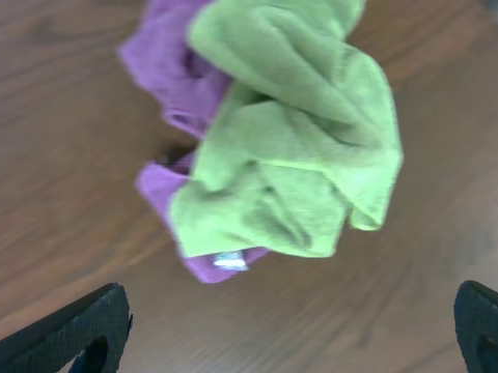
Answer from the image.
Are my finger tips less than 100 millimeters off from the cloth located at (300, 151)?
(A) Yes
(B) No
Answer:
(B)
